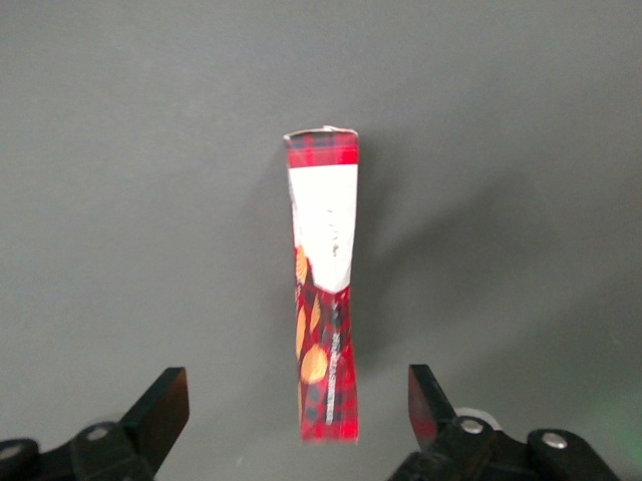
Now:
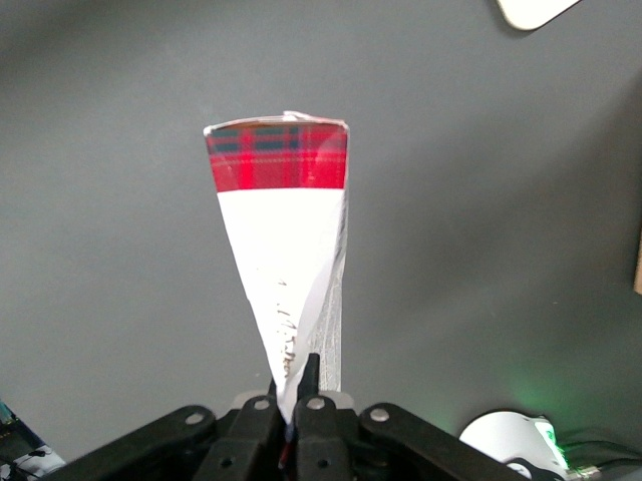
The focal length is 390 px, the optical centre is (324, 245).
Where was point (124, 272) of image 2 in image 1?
[2, 316]
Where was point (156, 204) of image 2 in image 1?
[42, 198]
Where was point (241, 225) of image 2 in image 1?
moved
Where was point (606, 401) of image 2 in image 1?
out of view
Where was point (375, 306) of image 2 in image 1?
[424, 343]
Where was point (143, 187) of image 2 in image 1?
[14, 169]
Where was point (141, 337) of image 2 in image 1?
[46, 418]
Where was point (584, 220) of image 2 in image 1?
out of view
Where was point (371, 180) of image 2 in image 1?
[411, 132]
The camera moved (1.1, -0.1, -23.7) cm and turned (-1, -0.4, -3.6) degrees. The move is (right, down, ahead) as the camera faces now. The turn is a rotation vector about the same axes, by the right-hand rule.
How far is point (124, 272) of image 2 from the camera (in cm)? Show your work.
Match in image 1: (2, 316)
Lens distortion: small
Corrected for the turn = (2, 316) rotated by (1, 0.4, 3.6) degrees = (4, 289)
Disparity in x = 4 - 124 = -120 px
Pixels from centre = 4 - 324 = -320 px
Depth = (focal length * move right - pixels from centre * move ahead) / disparity = (390 * 1.1 - (-320) * (-23.7)) / (-120) = (429 - 7584) / (-120) = -7155 / (-120) = 59.6 cm
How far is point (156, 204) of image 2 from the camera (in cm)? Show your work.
Match in image 1: (42, 198)
Lens distortion: small
Corrected for the turn = (42, 198) rotated by (1, 0.4, 3.6) degrees = (49, 174)
Disparity in x = 49 - 156 = -107 px
Pixels from centre = 49 - 324 = -275 px
Depth = (focal length * move right - pixels from centre * move ahead) / disparity = (390 * 1.1 - (-275) * (-23.7)) / (-107) = (429 - 6517.5) / (-107) = -6088.5 / (-107) = 56.9 cm
